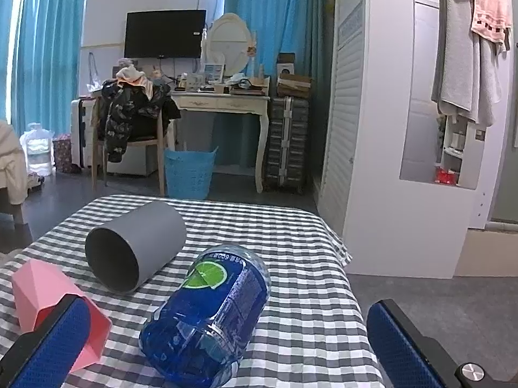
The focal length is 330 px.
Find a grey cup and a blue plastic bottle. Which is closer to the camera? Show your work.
Grey cup: at (133, 245), depth ~ 28.9 cm
Blue plastic bottle: at (196, 338), depth ~ 18.4 cm
Compare the depths: 18.4 < 28.9
Closer: blue plastic bottle
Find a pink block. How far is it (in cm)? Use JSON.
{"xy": [40, 284], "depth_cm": 21.3}
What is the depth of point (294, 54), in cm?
251.4
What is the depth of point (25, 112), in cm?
312.7
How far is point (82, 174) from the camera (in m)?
2.646
